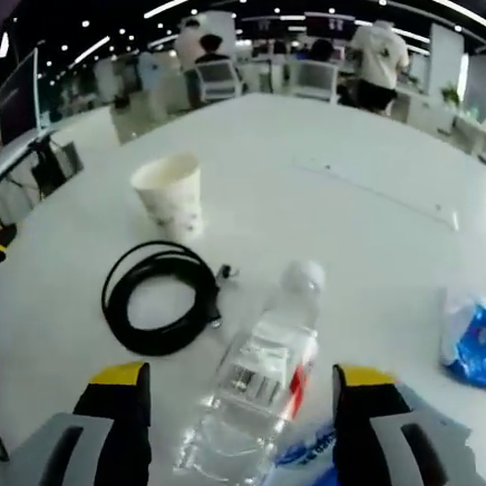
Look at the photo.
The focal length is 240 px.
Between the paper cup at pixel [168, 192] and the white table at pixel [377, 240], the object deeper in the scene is the white table.
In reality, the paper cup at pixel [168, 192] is 5.5 centimetres wide.
